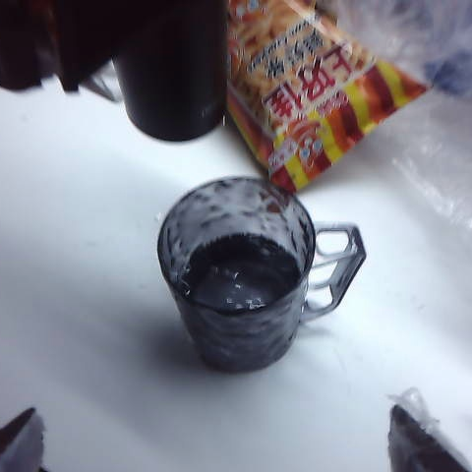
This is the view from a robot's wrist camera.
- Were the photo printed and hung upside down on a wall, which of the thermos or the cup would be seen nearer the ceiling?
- the cup
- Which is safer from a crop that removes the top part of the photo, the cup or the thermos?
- the cup
